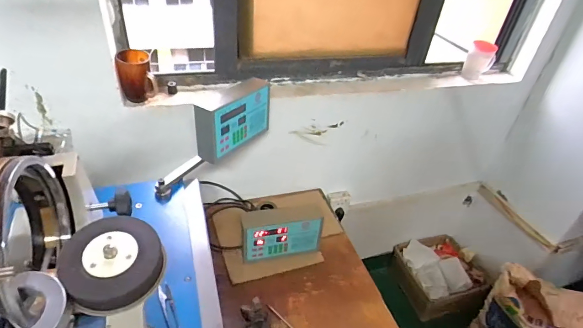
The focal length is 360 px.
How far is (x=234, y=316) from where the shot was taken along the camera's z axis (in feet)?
3.00

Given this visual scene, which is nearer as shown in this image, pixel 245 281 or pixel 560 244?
pixel 245 281

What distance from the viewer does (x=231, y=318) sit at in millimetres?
911

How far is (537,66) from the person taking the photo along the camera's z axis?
4.141 feet

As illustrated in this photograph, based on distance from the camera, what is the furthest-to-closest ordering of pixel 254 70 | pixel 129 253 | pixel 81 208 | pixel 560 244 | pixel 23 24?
pixel 560 244 > pixel 254 70 > pixel 23 24 > pixel 81 208 > pixel 129 253

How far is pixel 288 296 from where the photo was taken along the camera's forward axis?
3.193 ft

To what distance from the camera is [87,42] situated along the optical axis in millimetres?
820

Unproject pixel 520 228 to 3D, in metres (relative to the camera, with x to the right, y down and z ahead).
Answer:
(0.908, 0.254, 1.434)

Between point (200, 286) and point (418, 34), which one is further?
point (418, 34)

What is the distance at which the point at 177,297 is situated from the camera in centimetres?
70.3

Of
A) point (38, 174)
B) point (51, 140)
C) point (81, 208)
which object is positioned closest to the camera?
point (38, 174)

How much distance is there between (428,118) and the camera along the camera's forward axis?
55.17 inches

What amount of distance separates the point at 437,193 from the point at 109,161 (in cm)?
128.0

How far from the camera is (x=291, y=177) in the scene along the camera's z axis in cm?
121.1

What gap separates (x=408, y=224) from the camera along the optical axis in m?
1.64

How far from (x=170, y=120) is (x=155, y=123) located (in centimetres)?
4.0

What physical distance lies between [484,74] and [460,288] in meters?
0.90

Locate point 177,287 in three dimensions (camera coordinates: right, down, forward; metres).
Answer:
(-0.227, 0.244, 0.717)

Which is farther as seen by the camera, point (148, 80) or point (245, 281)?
point (245, 281)

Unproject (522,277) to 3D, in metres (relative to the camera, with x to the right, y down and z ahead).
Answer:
(0.747, 0.369, 1.171)

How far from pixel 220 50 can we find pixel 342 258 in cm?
68.2

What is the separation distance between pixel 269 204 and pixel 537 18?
1.07 meters

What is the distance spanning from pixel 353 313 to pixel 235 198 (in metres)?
0.51
